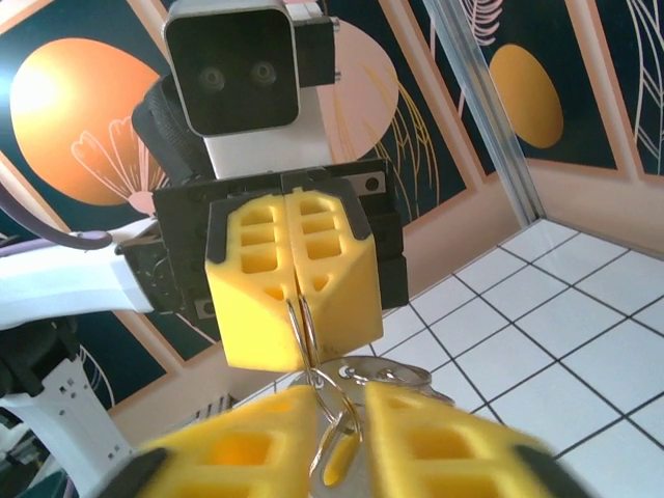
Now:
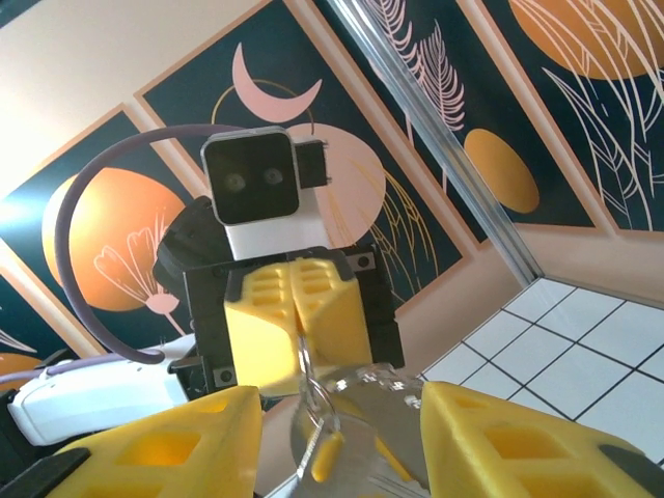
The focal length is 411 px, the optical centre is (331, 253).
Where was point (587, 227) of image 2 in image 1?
[608, 169]
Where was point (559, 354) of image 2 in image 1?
[553, 295]
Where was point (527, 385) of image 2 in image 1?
[516, 322]
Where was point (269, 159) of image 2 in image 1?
moved
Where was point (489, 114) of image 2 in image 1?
[528, 27]
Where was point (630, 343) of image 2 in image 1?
[628, 291]
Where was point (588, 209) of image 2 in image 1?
[615, 148]
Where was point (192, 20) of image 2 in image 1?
out of view
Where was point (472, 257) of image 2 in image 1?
[476, 190]
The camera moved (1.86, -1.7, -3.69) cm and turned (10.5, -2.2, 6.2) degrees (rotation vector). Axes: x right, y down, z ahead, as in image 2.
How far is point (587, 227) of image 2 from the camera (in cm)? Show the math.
In image 1: (608, 169)
Lens distortion: small
With the camera's turn undone = (608, 169) rotated by (-10.5, 2.2, -6.2) degrees = (617, 214)
Disparity in x = 617 - 587 = 30 px
Pixels from centre = 617 - 331 = 286 px
Depth = (focal length * move right - pixels from centre * move ahead) / disparity = (411 * 1.86 - 286 * (-3.69)) / 30 = (764.46 - (-1055.34)) / 30 = 1819.8 / 30 = 60.7 cm
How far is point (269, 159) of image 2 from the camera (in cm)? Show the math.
In image 1: it moved, so can't triangulate
Estimated depth ~ 19.3 cm
